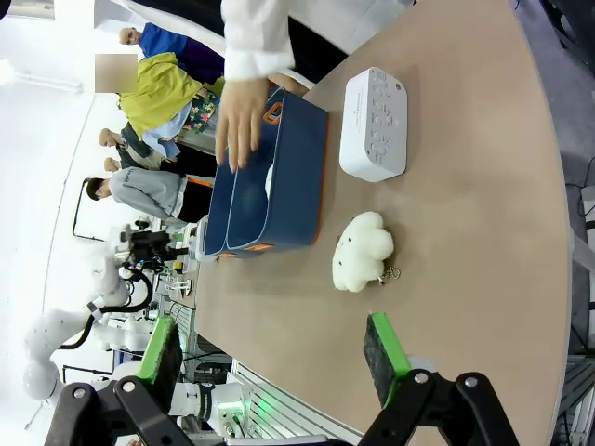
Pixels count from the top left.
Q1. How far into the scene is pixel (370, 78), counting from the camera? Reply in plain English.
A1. Maybe 37.4 centimetres.

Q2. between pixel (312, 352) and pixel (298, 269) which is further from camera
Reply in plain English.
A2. It would be pixel (298, 269).

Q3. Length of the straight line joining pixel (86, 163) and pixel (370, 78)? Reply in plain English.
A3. The distance is about 557.0 centimetres.

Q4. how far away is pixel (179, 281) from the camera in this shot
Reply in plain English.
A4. Somewhere near 247.1 centimetres.

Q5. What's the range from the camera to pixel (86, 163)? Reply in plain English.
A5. It's about 462.5 centimetres away.

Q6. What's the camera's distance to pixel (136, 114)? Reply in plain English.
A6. 186.7 centimetres or so.

